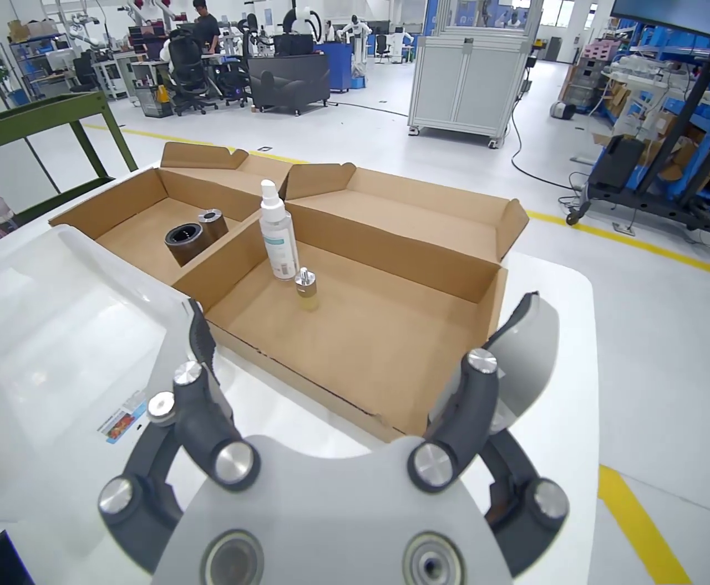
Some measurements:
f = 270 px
- Tell me the distance from the viewpoint to the small vial near x=306, y=291.
(A) 32.7 centimetres
(B) 109.2 centimetres
(C) 59.7 centimetres
- A
- Under 70 centimetres from the camera, the smaller cylinder near x=212, y=220?
(A) No
(B) Yes
- B
- Measure the spray bottle near x=277, y=232 to the smaller cylinder near x=212, y=220, straight line.
(A) 11.3 centimetres
(B) 6.0 centimetres
- A
- Along the viewing direction, how far away is the spray bottle near x=277, y=232?
(A) 32.4 centimetres
(B) 50.6 centimetres
- A
- Does the gap between the lens and the spot at x=82, y=210 exceed 70 centimetres?
(A) Yes
(B) No
- B
- If I'm looking through this camera, how far away is the spot at x=420, y=111?
(A) 153.3 centimetres
(B) 244.0 centimetres
(C) 60.5 centimetres
(D) 96.3 centimetres
- B
- Okay, the spot at x=254, y=241 versus the spot at x=264, y=237: which one's closer to the camera?
(A) the spot at x=254, y=241
(B) the spot at x=264, y=237
- B
